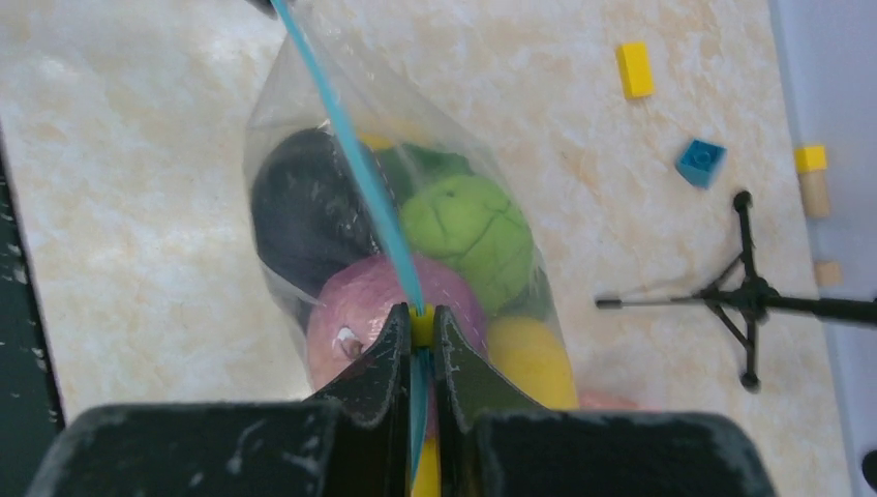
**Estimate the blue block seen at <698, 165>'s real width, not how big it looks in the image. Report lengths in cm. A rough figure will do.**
Approximately 4 centimeters.

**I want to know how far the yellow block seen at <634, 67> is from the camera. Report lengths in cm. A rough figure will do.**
It's roughly 42 centimeters from the lens.

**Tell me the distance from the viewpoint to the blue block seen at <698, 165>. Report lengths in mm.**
Looks like 424 millimeters.

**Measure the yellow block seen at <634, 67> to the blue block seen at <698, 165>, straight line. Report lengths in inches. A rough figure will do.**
About 4 inches apart.

